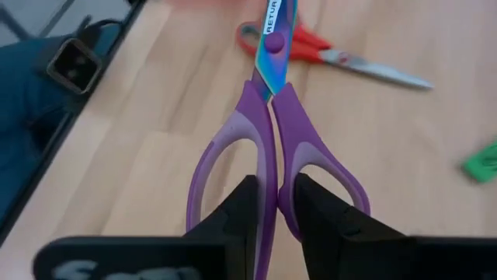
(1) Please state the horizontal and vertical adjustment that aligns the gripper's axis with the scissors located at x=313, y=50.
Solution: Right: 0.052 metres, up: 0.052 metres.
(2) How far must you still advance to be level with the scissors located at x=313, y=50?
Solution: 0.164 metres.
